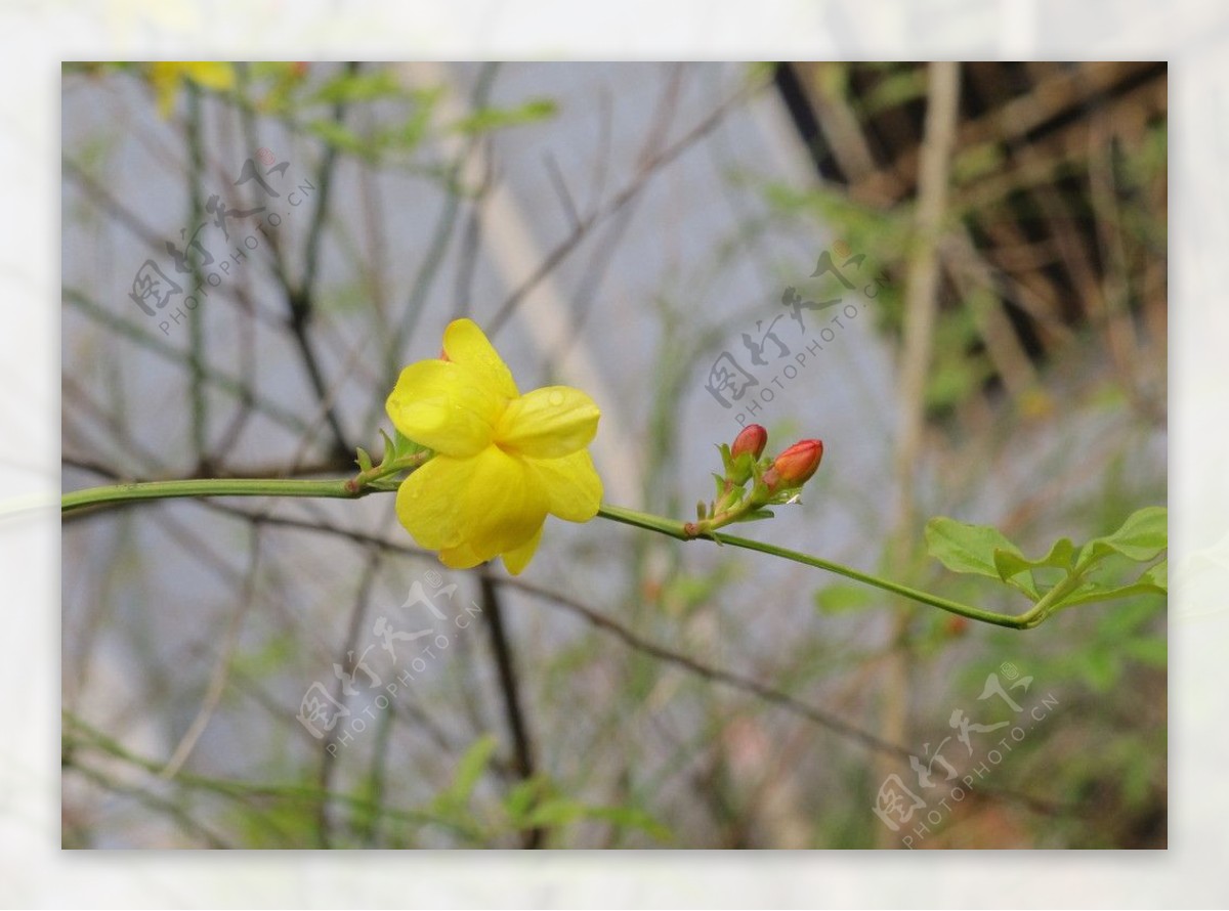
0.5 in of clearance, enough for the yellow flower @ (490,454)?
No

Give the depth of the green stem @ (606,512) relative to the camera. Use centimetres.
18.3 cm

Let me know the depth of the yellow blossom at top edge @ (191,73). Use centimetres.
33.5 cm

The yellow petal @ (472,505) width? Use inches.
0.5 in

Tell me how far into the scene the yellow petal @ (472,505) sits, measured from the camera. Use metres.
0.192 m

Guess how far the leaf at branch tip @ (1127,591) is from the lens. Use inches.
7.4 in

